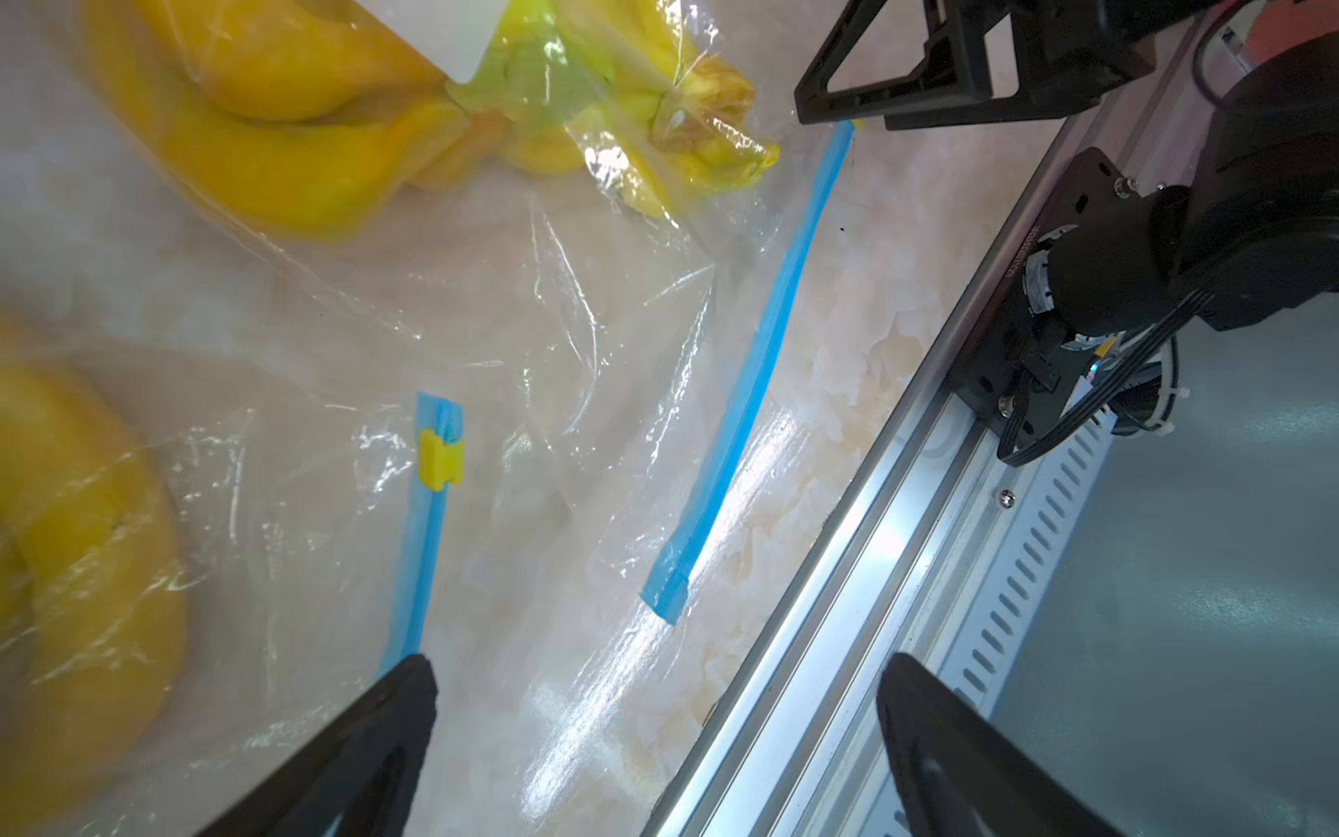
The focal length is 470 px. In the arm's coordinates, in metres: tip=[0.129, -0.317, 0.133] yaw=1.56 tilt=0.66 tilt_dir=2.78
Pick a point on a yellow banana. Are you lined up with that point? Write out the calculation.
Yellow banana: at (281, 62)
Spot straight below the gripper: (593, 570)
Offset right in the image ~ -0.111 m
Offset up in the image ~ 0.166 m
Image right, in the arm's axes = (cos(yaw), sin(yaw)) = (cos(1.56), sin(1.56)) = (0.011, 1.000)
Image up, in the arm's axes = (-sin(yaw), cos(yaw)) = (-1.000, 0.011)
Move = offset right * image right + offset up * image up = -0.111 * (0.011, 1.000) + 0.166 * (-1.000, 0.011) = (-0.167, -0.109) m
Goal = tip + move = (0.129, -0.317) + (-0.167, -0.109) = (-0.038, -0.426) m
Distance to move = sqrt((-0.167)**2 + (-0.109)**2) = 0.199 m
Lined up (within 0.02 m)? 0.199 >= 0.02, so no
